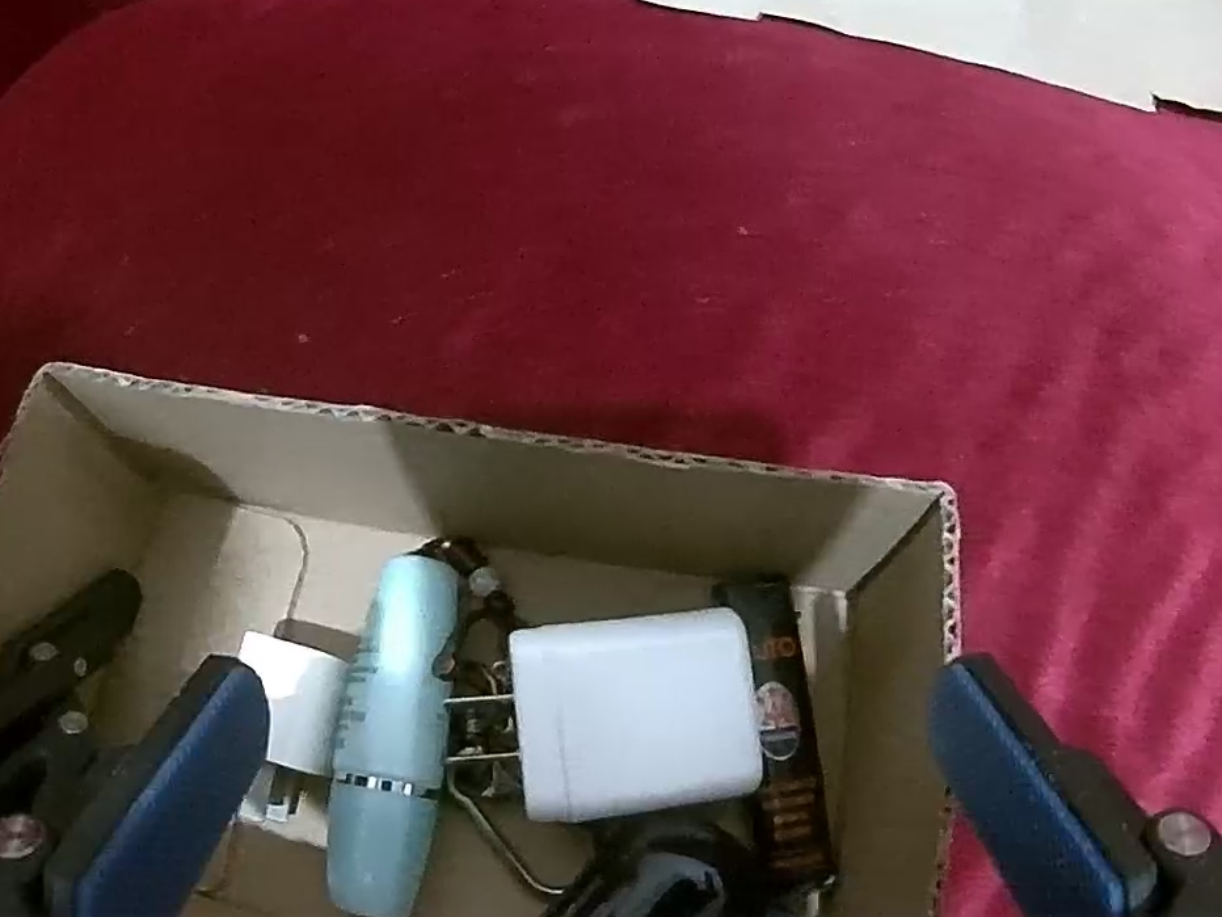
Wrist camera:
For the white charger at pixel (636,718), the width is 4.9 centimeters.
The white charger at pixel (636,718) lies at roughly 15.6 centimeters from the camera.
